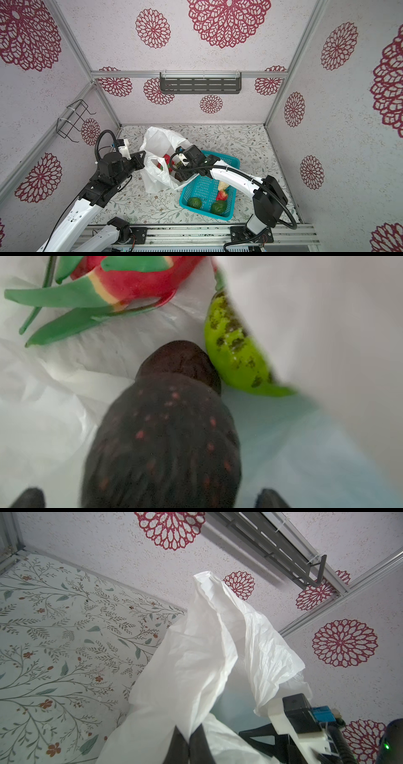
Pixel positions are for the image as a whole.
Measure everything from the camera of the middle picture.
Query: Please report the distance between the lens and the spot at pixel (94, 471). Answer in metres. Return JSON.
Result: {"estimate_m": 0.091}
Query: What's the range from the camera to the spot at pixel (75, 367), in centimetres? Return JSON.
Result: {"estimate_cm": 25.1}
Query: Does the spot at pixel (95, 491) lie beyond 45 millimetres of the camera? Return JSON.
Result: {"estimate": true}
